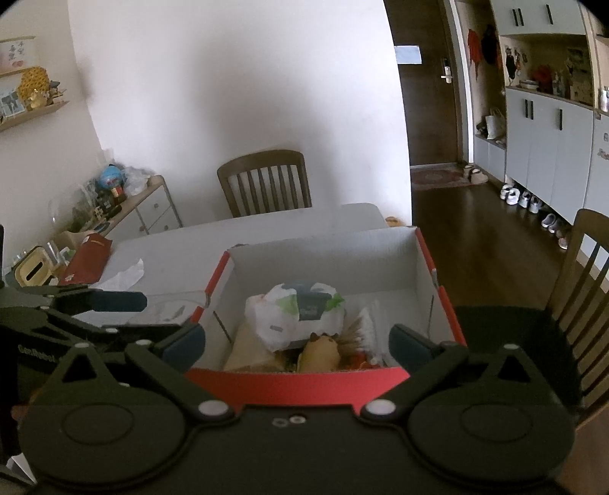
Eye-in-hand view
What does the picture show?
It shows a home dining area with an open box of packaged items in front of a pale table, and an entryway in the background.
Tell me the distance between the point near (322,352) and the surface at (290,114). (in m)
1.19 m
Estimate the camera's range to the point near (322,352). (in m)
0.29 m
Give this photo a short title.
Open box at a dining table
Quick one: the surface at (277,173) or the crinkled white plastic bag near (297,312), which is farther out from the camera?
the surface at (277,173)
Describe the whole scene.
An open red and white box holding a white plastic bag and other items sits in front of the black gripper arms. Behind it are a pale table, wooden chairs and a low cabinet with things on top. On the right, a dark floor leads to a brown door, with white cupboards and a row of shoes alongside.
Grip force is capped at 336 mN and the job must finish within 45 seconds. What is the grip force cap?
336 mN
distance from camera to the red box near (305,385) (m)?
0.21 m
